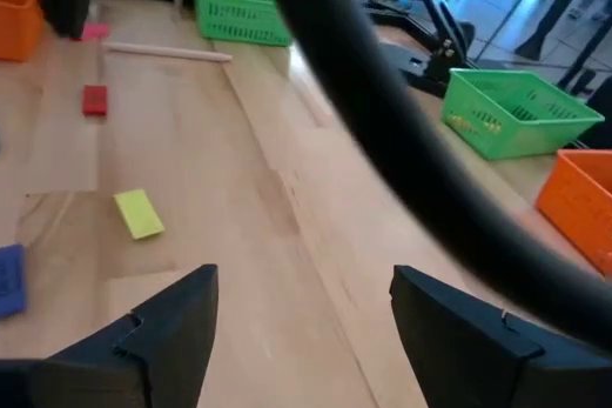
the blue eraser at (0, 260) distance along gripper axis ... 9.5 cm
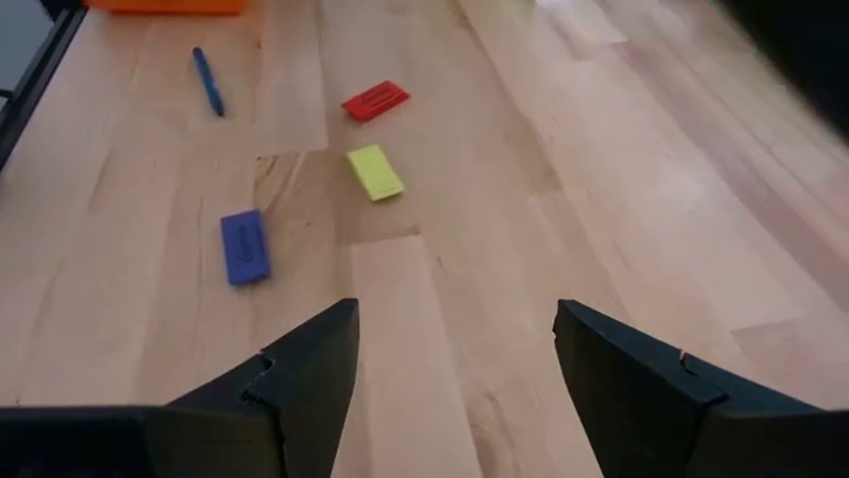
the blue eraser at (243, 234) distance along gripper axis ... 11.9 cm
